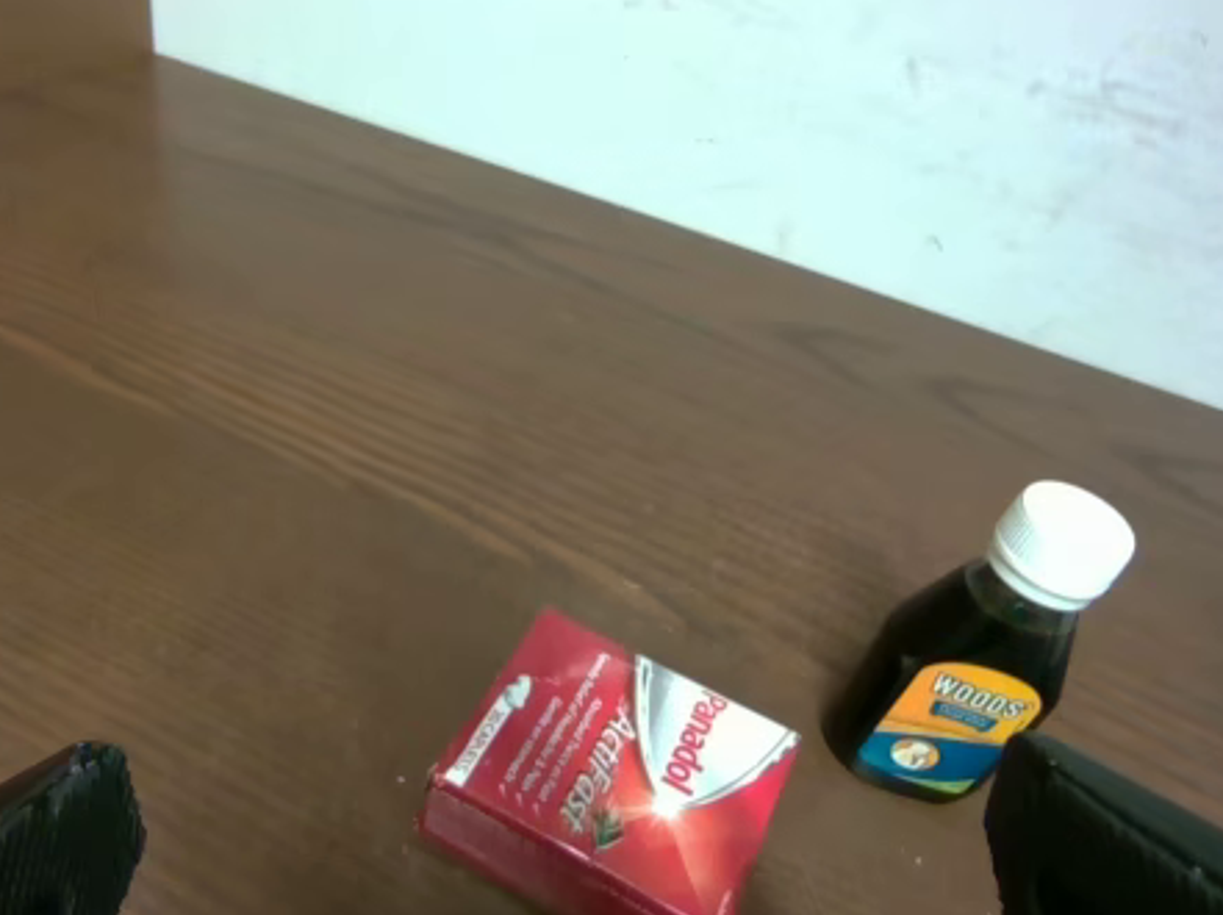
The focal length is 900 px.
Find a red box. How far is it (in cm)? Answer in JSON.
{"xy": [605, 780], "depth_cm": 24.1}
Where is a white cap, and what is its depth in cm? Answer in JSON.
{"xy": [1063, 544], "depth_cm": 23.1}
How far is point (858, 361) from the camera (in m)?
0.516
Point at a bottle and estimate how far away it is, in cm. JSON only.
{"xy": [958, 683], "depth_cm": 25.9}
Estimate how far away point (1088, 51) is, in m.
0.482
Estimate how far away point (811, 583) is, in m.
0.364
